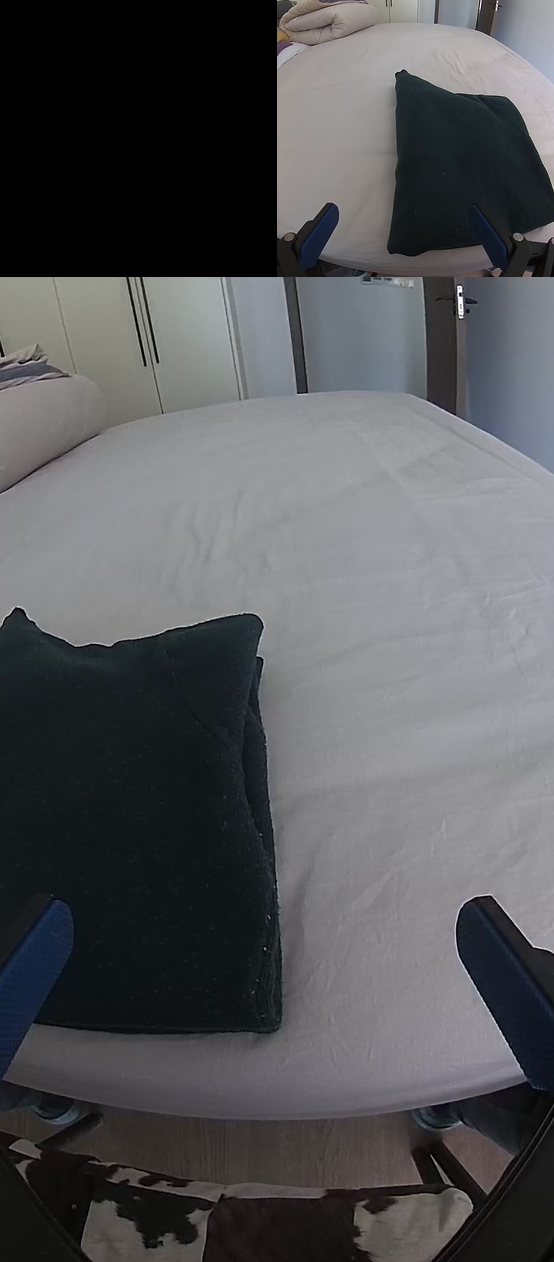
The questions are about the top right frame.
distance camera the bed at (312, 123)
Use cm. No need to be exact.
27
Please verify whether the lens is less than 40 centimetres from the dark green garment at (464, 159). Yes or no?
Yes.
Let me know the depth of the point at (360, 265). Use cm. No need to be exact.
13
How far off is the point at (470, 191) from whoever took this picture in cm? No need to be exact.
16
